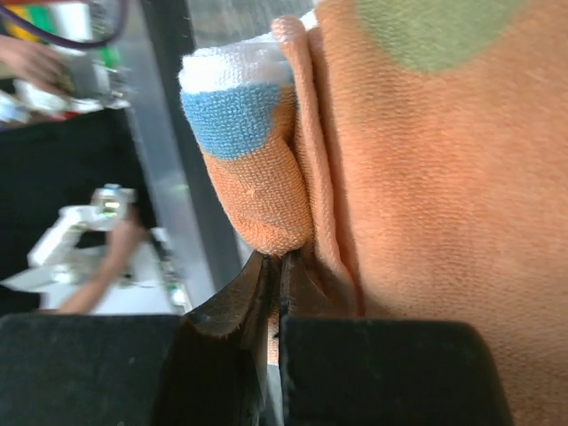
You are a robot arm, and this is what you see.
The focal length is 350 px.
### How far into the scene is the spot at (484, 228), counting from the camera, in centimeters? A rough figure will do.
~7 centimeters

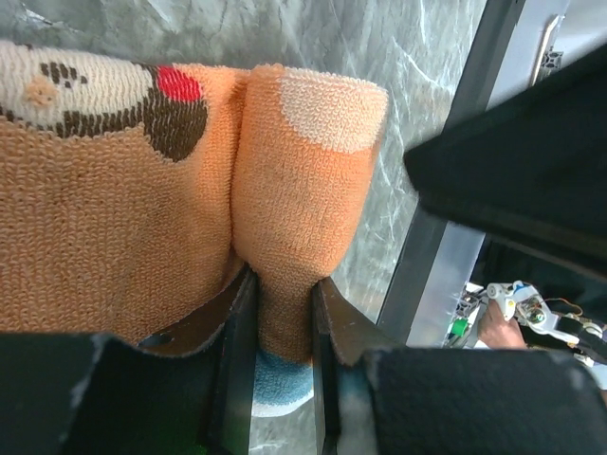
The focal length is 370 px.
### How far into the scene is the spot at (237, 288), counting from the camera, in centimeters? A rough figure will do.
~11 centimeters

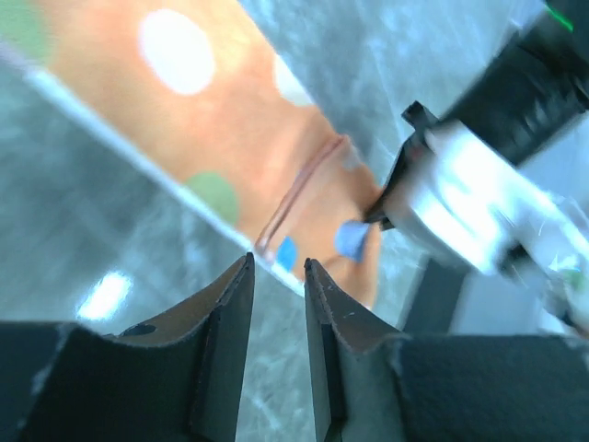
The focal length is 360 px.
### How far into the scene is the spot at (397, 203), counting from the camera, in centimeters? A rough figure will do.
~16 centimeters

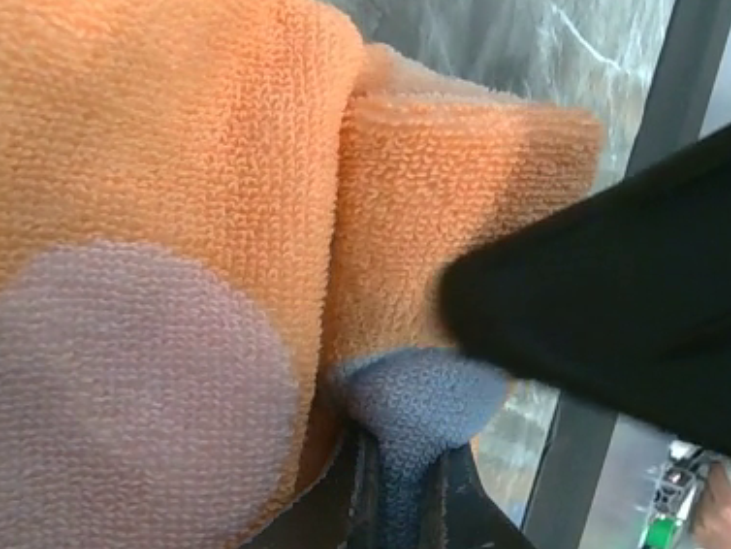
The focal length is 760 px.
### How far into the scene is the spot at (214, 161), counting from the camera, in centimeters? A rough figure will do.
~10 centimeters

